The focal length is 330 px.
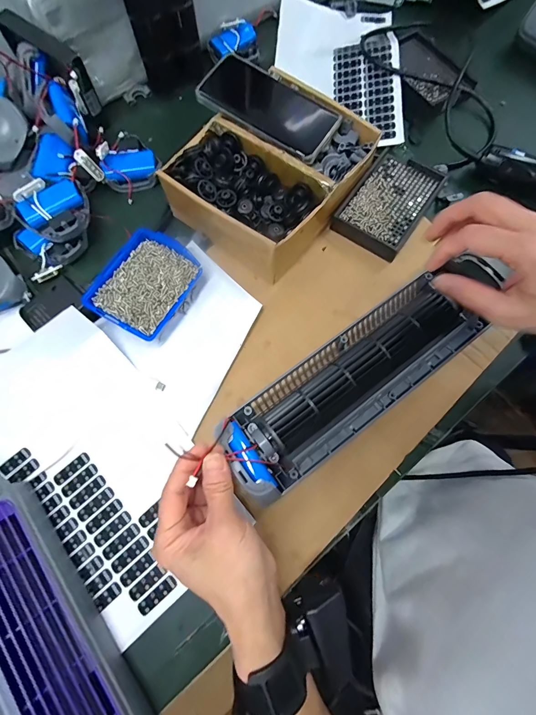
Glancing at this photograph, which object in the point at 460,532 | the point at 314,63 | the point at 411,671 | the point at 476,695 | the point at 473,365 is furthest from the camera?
the point at 314,63

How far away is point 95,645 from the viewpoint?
0.903 feet

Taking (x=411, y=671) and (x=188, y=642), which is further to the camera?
(x=188, y=642)

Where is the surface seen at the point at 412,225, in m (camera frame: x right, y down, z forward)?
(0.178, -0.163, 0.407)

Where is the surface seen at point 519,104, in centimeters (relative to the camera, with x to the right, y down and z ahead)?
(40.1, -40.2, 52.5)

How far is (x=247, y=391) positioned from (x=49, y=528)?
229 mm

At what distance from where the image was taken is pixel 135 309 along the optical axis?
0.352m

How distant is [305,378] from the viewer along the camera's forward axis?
33.8cm

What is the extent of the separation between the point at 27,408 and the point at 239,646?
29.6cm

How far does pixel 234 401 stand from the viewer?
35.5cm

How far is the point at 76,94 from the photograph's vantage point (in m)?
0.416

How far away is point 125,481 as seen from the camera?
0.331m

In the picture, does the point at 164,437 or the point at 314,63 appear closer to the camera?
the point at 164,437

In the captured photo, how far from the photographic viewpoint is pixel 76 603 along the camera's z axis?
0.941ft

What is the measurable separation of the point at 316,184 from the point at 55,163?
1.040 feet

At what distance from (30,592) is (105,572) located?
0.058 metres

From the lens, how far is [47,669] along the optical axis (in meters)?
0.254

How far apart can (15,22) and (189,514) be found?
0.604 m

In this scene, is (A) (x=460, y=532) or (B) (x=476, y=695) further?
(A) (x=460, y=532)

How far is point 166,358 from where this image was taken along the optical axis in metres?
0.366

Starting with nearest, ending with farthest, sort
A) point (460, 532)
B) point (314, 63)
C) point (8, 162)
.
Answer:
point (460, 532), point (8, 162), point (314, 63)

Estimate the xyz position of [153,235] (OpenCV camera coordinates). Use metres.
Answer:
(-0.128, -0.136, 0.369)

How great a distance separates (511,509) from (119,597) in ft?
1.113
